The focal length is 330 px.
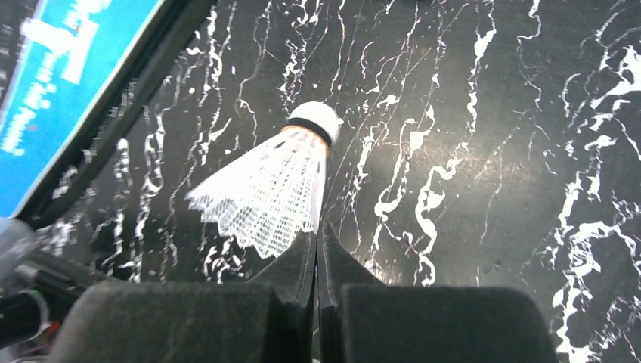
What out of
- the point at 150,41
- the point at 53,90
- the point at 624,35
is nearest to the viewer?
the point at 624,35

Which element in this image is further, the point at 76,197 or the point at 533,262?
the point at 76,197

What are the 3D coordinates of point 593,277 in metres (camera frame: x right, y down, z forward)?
(0.241, 0.081, 0.285)

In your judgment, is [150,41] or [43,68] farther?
[43,68]

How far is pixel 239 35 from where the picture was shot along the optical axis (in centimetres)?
37.8

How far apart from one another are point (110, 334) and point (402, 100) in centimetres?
33.1

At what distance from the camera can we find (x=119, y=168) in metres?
0.420

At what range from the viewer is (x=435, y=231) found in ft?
1.050

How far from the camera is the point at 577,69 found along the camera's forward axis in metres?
0.290

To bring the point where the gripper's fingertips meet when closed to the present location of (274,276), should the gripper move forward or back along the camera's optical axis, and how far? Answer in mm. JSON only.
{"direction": "back", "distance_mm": 65}

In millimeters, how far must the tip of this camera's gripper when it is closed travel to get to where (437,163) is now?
211

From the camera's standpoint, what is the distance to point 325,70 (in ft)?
1.151

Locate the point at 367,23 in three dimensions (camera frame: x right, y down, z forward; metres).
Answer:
(0.049, -0.169, 0.340)

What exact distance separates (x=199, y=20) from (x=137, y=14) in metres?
0.085

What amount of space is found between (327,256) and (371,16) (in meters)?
0.315

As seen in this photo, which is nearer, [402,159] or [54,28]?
[402,159]

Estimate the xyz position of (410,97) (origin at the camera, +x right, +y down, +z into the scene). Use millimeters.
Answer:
(90, -88, 328)

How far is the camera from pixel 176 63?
40.0 cm

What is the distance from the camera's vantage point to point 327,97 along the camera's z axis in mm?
350

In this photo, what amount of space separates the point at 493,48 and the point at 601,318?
0.261 m

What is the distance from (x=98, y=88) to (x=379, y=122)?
14.12 inches

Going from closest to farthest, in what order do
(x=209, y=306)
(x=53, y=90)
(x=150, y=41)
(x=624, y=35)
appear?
1. (x=209, y=306)
2. (x=624, y=35)
3. (x=150, y=41)
4. (x=53, y=90)

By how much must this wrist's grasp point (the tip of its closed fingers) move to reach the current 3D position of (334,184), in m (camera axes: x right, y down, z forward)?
(0.016, -0.021, 0.198)

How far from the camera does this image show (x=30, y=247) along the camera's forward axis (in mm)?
374

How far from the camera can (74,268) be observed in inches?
17.30

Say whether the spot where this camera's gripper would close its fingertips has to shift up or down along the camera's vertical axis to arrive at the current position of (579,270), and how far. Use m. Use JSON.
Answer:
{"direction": "down", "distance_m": 0.056}

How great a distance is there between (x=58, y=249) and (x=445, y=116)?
0.525 meters
